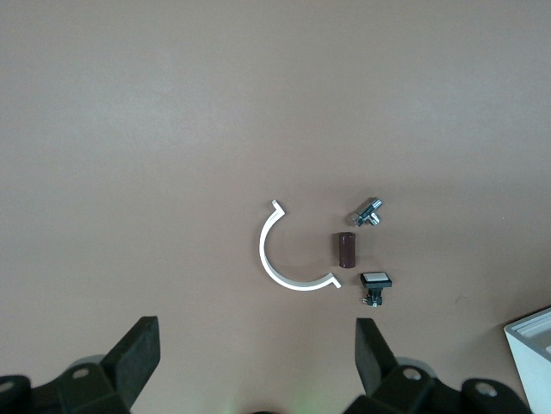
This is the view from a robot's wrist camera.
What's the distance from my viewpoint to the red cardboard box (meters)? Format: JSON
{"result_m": null}

Less than 1 m between the lens and point (65, 81)? Format: JSON
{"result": true}

In the actual world, point (374, 263) is how far from the black-and-white switch near (375, 285) (meters)? Format: JSON
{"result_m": 0.045}

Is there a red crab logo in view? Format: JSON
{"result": false}

Could you estimate how far point (386, 219) is from the camera (meters)? Format: JSON
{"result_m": 0.614}

